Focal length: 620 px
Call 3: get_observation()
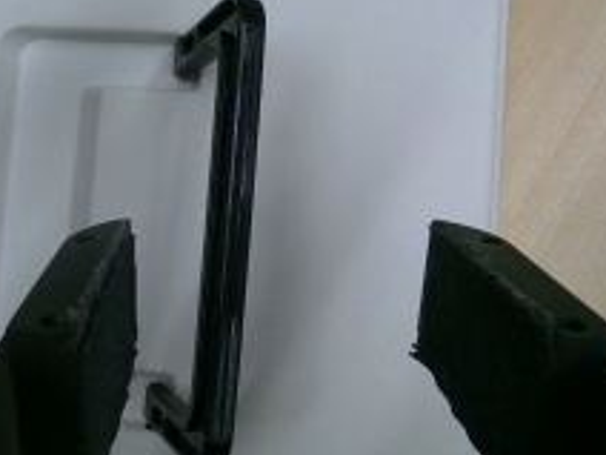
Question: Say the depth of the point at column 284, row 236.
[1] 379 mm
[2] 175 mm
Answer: 2

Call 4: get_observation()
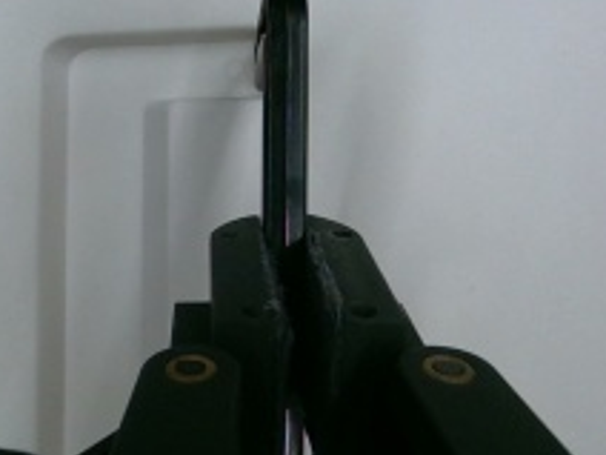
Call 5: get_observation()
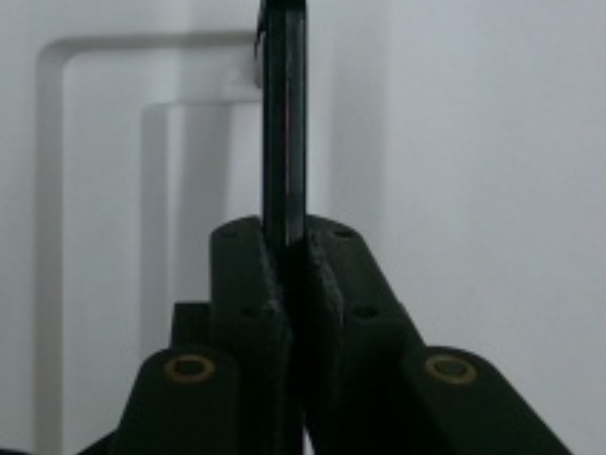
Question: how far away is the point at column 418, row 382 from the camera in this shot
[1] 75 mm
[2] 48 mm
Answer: 1

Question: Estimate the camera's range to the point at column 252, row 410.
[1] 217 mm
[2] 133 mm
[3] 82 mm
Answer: 3

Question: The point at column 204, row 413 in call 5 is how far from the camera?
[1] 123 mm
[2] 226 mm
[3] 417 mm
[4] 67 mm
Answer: 4

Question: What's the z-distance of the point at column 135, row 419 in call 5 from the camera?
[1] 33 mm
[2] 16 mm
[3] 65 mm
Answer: 3

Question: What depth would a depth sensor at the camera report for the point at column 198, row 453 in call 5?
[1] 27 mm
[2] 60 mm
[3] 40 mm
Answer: 2

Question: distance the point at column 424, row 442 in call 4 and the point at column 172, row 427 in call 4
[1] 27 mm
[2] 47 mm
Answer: 1

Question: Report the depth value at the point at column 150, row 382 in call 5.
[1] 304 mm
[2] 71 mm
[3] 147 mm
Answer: 2

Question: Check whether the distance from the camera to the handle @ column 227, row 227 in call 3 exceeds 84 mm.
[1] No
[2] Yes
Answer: 2

